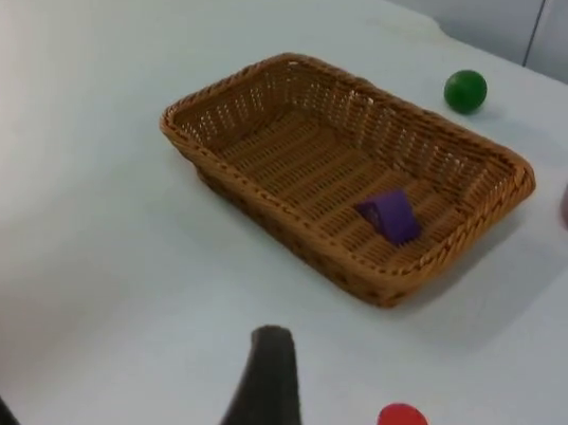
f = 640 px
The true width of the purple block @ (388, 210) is three centimetres.
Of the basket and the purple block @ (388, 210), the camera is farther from the basket.
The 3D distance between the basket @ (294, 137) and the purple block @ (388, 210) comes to sixteen centimetres.
